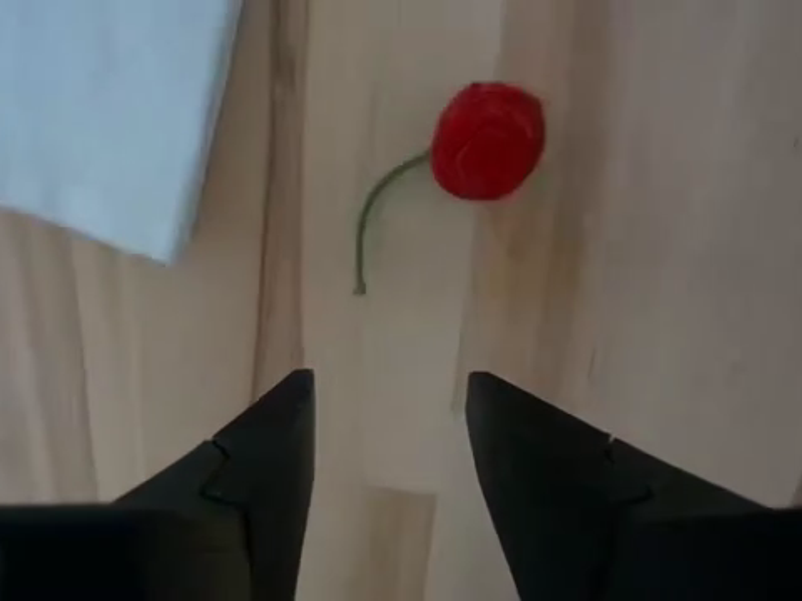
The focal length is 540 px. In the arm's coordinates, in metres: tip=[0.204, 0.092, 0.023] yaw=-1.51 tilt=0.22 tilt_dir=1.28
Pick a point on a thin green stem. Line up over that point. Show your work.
Thin green stem: at (418, 159)
Going straight down, the gripper lands at: (409, 342)
Error right in the picture ≈ 0.001 m
Error up in the picture ≈ 0.046 m
Picture right, in the arm's axes = (cos(yaw), sin(yaw)) = (cos(-1.51), sin(-1.51)) = (0.061, -0.998)
Picture up, in the arm's axes = (-sin(yaw), cos(yaw)) = (0.998, 0.061)
Move = error right * picture right + error up * picture up = 0.001 * (0.061, -0.998) + 0.046 * (0.998, 0.061) = (0.046, 0.002) m
Target = tip + move = (0.204, 0.092) + (0.046, 0.002) = (0.250, 0.094) m
Distance to move = sqrt(0.046^2 + 0.002^2) = 0.046 m
Lined up before the move (within 0.02 m)? 0.046 >= 0.02, so no
